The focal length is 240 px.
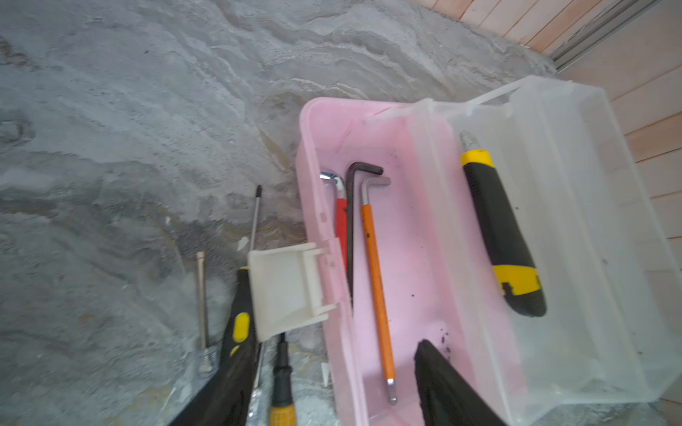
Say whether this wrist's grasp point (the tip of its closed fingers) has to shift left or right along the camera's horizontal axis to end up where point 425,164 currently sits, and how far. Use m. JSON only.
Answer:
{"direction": "right", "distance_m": 0.077}

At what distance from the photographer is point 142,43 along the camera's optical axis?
0.748 feet

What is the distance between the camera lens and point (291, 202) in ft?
0.79

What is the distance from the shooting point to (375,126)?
0.23 m

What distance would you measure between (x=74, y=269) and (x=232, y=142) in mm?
151

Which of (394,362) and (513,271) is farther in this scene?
(394,362)

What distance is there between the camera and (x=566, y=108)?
22.6 centimetres

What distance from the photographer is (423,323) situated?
25.8cm

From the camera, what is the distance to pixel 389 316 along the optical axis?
24.6cm

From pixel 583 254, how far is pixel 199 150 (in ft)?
1.06

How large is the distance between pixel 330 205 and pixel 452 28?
0.39 m

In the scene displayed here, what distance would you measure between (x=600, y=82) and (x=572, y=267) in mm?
571

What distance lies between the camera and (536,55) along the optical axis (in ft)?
1.63

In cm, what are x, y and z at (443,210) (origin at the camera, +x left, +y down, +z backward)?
(-8.6, -0.7, -18.8)

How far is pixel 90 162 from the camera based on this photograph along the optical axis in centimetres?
19.3

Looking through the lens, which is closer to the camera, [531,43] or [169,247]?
[169,247]

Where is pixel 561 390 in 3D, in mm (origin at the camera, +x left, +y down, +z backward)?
(-170, 118, -177)

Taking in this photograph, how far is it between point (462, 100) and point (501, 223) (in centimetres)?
25.6

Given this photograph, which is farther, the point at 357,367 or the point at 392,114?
the point at 392,114

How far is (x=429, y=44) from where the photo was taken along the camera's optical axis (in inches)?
14.95

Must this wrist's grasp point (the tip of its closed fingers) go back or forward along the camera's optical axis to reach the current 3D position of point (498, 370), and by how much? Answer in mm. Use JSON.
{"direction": "forward", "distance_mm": 67}

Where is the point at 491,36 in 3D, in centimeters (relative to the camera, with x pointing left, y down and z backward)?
(-29.9, -32.6, -45.2)

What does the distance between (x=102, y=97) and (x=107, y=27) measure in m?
0.07

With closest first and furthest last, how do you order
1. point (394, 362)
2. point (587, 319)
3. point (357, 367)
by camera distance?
1. point (357, 367)
2. point (587, 319)
3. point (394, 362)

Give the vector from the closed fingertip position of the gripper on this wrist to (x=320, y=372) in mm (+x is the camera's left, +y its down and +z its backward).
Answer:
(11, 77, -121)

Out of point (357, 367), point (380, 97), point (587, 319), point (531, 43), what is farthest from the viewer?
point (531, 43)

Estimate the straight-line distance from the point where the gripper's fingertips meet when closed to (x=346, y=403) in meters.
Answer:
0.11
